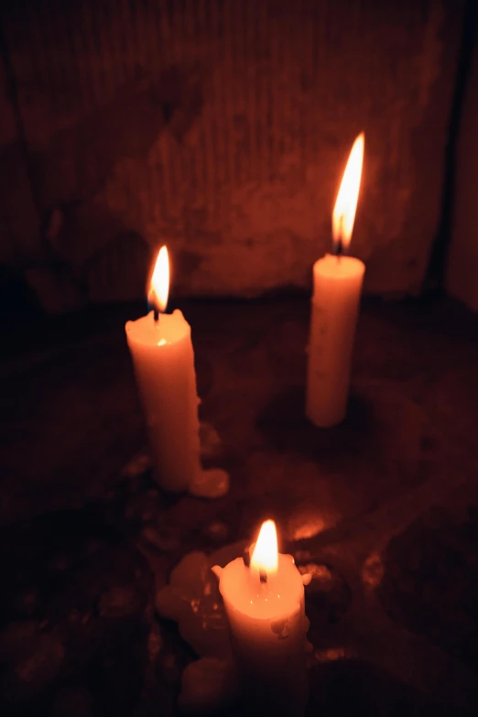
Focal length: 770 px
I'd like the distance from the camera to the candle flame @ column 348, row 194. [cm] 28.4 centimeters
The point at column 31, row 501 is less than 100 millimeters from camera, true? no
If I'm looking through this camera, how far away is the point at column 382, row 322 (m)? 0.392 meters
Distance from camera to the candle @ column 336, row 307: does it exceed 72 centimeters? no
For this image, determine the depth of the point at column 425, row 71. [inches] 13.8 inches
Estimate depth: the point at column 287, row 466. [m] 0.303 meters
